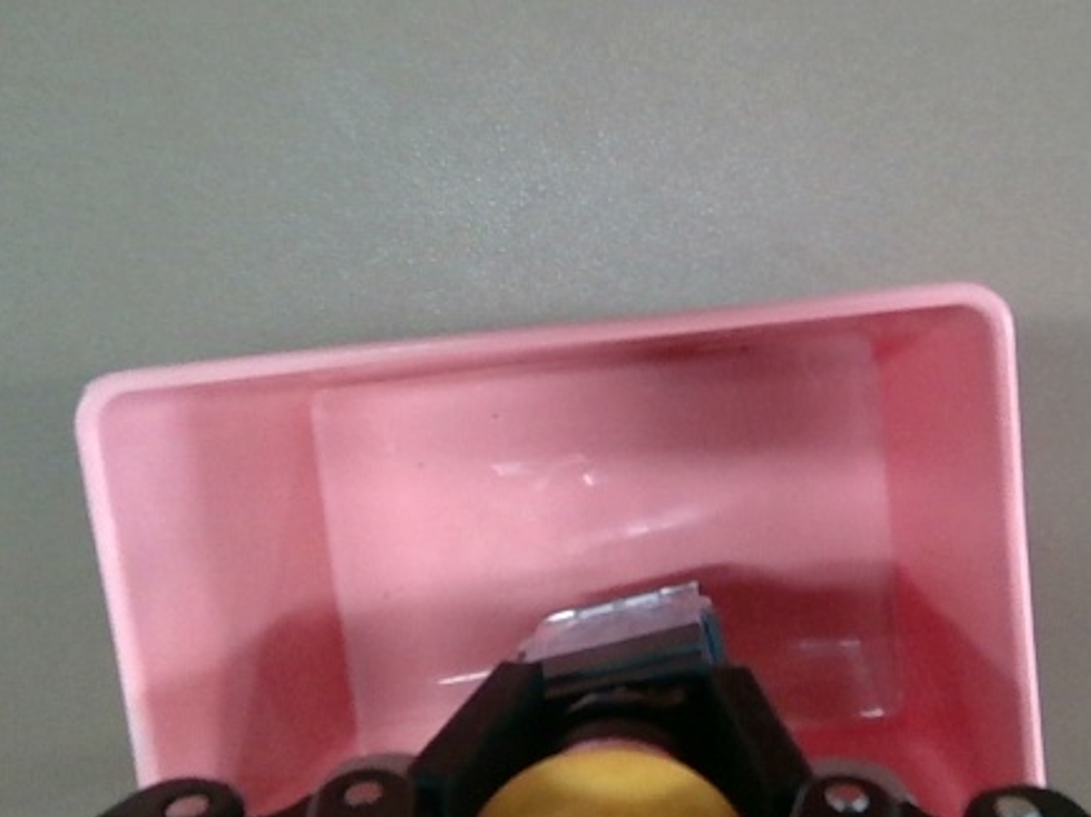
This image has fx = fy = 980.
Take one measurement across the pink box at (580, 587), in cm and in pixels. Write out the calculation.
True span ≈ 14.6 cm
Opposite edges: (113, 634), (1024, 543)
Span in the image = √((1024 - 113)² + (634 - 543)²) = 916 px
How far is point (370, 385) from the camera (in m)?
0.22
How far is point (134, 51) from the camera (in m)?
0.21
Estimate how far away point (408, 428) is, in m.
0.22
